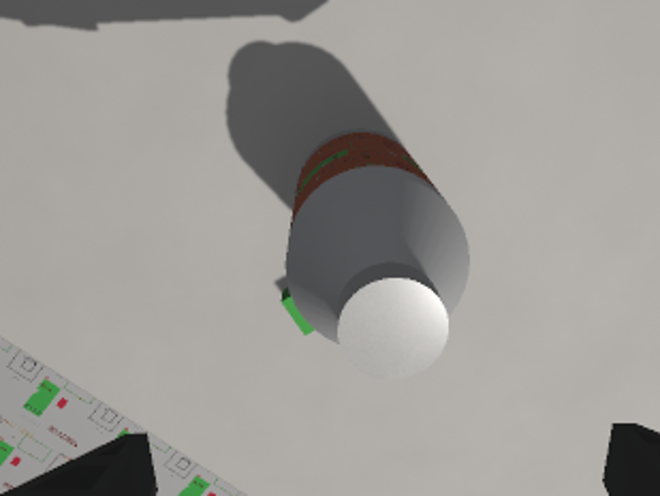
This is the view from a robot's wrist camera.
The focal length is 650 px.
The distance from the camera to the bottle @ column 379, row 234 is 19.5 cm.
The photo places point column 144, row 279 at a depth of 34.8 cm.
The estimated depth of point column 639, row 127 from the camera is 32.8 cm.
The real-world distance between the bottle @ column 379, row 234 and point column 144, row 279 is approximately 19.2 cm.
The photo places point column 402, row 345 at a depth of 17.4 cm.
Point column 596, row 456 has a depth from the camera of 38.4 cm.
